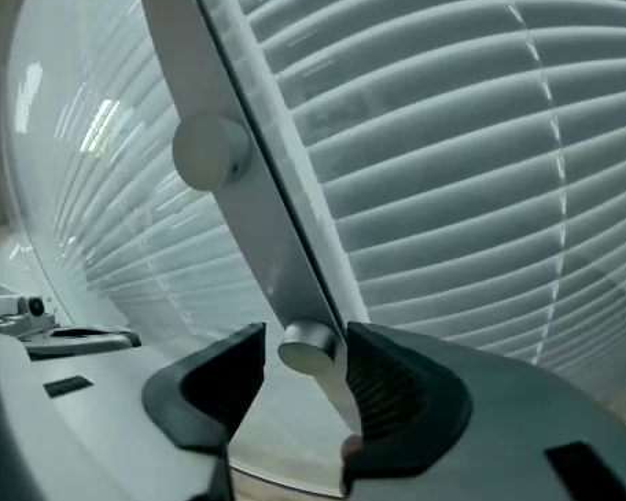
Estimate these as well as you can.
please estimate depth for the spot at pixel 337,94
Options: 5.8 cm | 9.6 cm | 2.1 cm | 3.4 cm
9.6 cm
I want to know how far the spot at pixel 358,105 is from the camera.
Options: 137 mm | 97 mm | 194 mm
97 mm
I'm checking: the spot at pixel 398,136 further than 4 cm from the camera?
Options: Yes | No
Yes
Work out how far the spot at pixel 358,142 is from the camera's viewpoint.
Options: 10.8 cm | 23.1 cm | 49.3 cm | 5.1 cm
10.8 cm
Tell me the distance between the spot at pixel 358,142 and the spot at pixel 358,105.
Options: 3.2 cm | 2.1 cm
2.1 cm
